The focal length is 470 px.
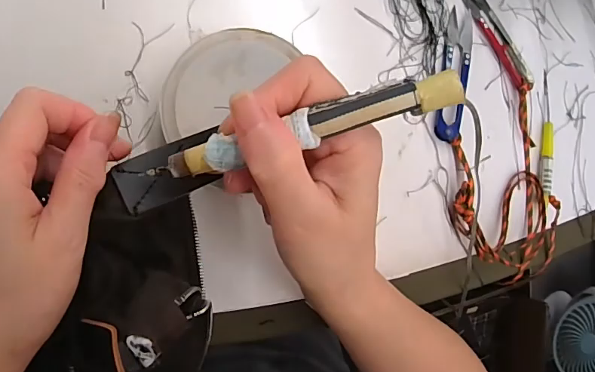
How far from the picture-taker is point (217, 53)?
0.808 ft

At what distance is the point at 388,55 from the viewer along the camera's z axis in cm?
31.3

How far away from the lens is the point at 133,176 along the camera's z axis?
20.1 cm

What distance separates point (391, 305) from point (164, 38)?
0.690ft

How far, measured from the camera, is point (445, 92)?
0.177 meters

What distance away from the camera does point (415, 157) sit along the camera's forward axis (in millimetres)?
313

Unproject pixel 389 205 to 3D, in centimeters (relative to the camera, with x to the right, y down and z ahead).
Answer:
(6.1, 1.4, 30.5)

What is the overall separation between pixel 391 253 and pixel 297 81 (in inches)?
6.30

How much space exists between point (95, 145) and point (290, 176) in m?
0.080

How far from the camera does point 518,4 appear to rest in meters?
0.342

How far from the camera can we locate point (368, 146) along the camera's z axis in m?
0.195

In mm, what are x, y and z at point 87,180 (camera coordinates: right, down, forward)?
(-83, -1, 171)

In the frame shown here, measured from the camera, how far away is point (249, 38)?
0.251 m

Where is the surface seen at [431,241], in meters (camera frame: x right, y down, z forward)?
(0.094, 0.040, 0.313)

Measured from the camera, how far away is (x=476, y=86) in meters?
0.325
